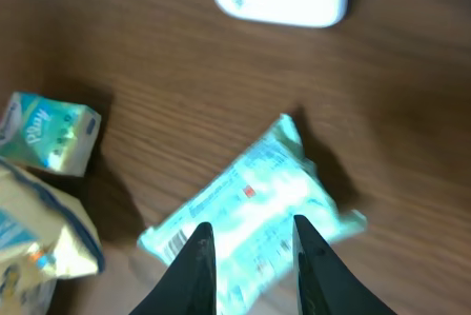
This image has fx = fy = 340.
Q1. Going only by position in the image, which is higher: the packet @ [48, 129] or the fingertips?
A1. the packet @ [48, 129]

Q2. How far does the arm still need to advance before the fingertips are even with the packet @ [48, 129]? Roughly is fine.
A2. about 15 centimetres

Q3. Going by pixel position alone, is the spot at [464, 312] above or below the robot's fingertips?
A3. below

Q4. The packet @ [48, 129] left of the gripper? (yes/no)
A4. yes

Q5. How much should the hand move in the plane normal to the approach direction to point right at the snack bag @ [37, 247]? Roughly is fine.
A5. left 12 centimetres, down 8 centimetres

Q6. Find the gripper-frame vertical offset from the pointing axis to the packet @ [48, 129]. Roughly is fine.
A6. down 3 centimetres

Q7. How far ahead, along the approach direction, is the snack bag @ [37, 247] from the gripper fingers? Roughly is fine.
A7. about 8 centimetres

